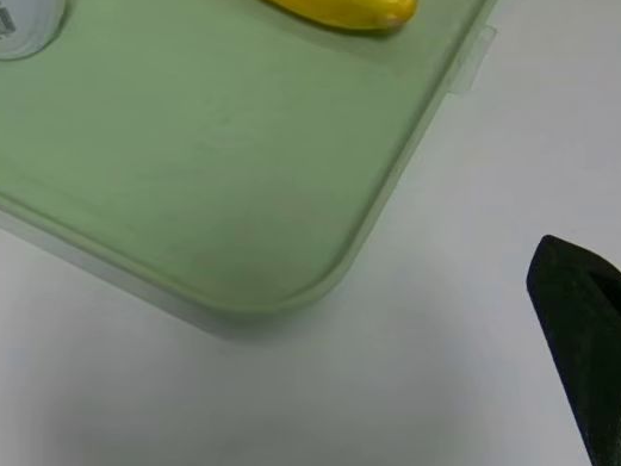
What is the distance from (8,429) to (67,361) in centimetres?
2.8

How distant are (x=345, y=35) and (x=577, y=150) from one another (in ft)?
0.28

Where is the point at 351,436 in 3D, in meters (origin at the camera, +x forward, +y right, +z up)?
(0.223, 0.011, -0.059)

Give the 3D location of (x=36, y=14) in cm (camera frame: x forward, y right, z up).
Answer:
(27.2, -9.9, 7.9)

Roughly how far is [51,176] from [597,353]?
205 millimetres

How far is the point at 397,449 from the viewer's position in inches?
8.75

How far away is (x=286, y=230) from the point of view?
0.25 meters

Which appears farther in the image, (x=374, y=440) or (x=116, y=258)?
(x=116, y=258)

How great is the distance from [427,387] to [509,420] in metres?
0.02

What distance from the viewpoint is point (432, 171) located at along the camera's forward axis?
0.26 m

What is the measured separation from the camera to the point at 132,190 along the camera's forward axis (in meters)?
0.26

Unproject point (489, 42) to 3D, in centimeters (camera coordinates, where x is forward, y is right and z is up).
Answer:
(28.6, 5.9, 6.5)

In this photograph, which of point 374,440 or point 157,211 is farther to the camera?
point 157,211

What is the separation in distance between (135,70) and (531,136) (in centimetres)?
13.7

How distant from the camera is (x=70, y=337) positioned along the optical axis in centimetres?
23.7

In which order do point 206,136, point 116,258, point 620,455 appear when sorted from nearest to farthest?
point 620,455
point 116,258
point 206,136

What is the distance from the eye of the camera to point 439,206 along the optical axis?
25.7 cm

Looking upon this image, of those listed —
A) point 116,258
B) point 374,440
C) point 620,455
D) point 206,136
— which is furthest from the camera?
point 206,136

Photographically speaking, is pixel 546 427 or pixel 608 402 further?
pixel 546 427

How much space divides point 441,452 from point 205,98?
0.464 feet

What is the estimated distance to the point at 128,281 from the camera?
24.6cm

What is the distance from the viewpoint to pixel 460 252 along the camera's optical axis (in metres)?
0.25

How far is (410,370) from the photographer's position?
9.17 inches
